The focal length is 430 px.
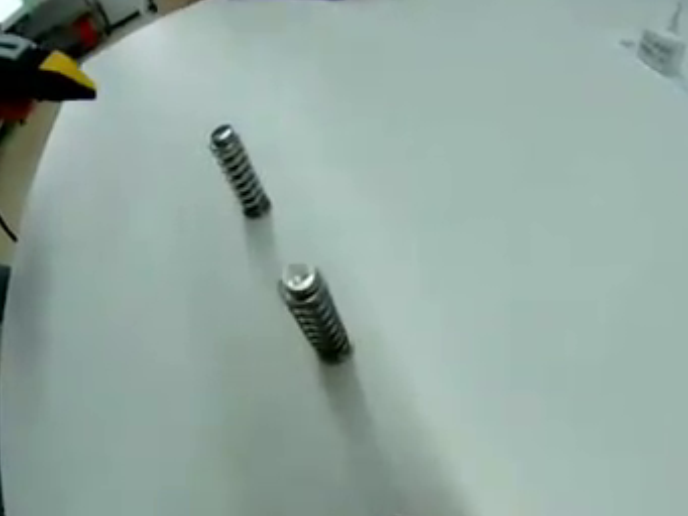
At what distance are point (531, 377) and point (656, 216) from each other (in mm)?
131

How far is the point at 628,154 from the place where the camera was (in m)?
0.225

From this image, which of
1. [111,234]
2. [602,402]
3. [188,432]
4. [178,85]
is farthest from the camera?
[178,85]

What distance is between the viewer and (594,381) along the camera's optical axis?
15.0 centimetres

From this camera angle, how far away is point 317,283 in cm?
13.6

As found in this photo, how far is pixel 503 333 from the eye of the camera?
0.559ft

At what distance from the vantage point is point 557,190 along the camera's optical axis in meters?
0.213

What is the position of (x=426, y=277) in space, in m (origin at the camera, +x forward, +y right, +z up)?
(0.194, 0.038, -0.009)

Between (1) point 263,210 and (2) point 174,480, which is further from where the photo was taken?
(1) point 263,210

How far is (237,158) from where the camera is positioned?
0.201m

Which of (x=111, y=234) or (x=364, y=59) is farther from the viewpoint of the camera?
(x=364, y=59)

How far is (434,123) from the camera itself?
26.1 centimetres

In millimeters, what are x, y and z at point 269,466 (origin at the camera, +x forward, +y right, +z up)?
(155, -32, -83)

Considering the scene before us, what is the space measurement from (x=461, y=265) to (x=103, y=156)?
317 millimetres

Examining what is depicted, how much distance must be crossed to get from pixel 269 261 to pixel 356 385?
0.082 metres

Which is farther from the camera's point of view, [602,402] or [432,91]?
[432,91]

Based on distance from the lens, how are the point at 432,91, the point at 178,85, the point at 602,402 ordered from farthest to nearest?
the point at 178,85, the point at 432,91, the point at 602,402

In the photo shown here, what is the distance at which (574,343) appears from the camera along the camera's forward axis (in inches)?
6.36

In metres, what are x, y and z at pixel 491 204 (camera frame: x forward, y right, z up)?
(0.213, 0.076, 0.030)

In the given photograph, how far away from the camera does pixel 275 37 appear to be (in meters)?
0.395

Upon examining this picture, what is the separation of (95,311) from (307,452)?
16.0 centimetres

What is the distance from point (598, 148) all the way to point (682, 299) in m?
0.113

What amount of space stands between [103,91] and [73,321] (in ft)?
1.138
